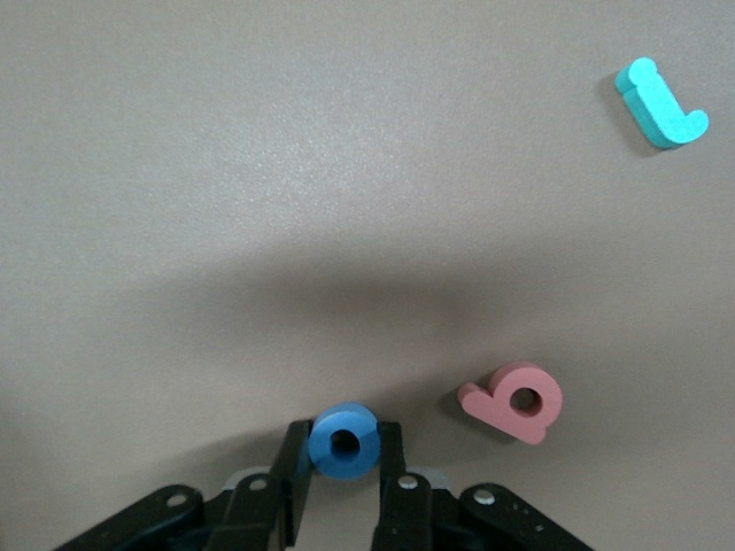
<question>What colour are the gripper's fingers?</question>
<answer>Black.</answer>
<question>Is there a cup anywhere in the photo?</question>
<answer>No, there is no cup in the photo.</answer>
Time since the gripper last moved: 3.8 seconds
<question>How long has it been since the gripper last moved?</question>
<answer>3.8 seconds.</answer>
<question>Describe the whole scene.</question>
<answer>A black gripper reaches in from the bottom of the photo and has a blue ring-shaped piece between its fingertips. A pink letter-like piece lies to the right of the gripper, and a turquoise one lies near the top right corner. They are on a plain greyish surface with soft shadows across it.</answer>
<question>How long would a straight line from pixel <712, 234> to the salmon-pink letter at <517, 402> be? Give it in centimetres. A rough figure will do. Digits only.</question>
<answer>9</answer>
